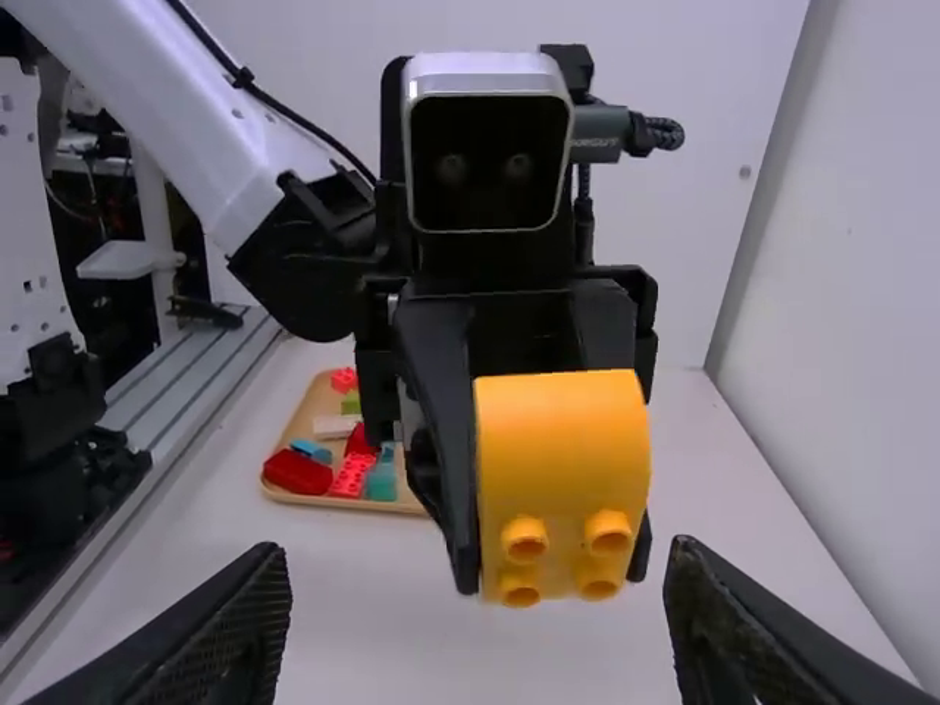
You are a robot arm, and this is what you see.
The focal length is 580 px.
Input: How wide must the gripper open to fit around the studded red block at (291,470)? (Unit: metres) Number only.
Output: 0.038
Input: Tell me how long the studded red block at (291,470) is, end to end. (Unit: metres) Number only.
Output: 0.069
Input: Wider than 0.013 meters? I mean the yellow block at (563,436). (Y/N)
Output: Y
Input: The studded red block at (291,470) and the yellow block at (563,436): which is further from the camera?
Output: studded red block
